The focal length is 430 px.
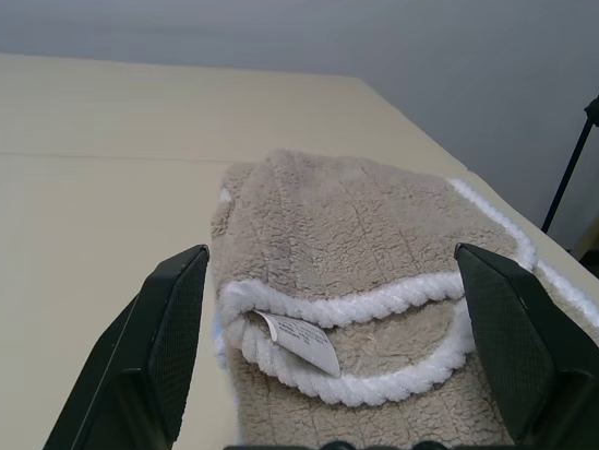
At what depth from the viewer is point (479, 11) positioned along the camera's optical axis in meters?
0.919

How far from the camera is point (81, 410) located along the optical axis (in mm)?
69

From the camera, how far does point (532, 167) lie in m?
1.151

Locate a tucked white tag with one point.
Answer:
[298, 338]

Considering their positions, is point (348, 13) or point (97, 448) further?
point (348, 13)

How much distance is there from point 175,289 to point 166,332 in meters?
0.011

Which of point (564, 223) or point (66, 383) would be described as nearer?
point (66, 383)

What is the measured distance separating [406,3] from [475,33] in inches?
6.96

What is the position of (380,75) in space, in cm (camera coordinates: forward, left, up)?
(95.6, -17.9, 32.9)

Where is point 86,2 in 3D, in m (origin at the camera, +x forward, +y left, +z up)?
(0.794, 0.394, 0.411)

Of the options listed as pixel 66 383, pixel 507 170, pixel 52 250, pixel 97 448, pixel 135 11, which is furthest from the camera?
pixel 507 170

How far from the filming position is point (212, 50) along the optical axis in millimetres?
872

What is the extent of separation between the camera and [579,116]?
1091 millimetres

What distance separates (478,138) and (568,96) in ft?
0.782

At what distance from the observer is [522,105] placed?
1.050 m

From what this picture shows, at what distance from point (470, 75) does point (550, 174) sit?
1.309 ft

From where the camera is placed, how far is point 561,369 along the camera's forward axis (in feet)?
0.250

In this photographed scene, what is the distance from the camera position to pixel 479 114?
1.045m
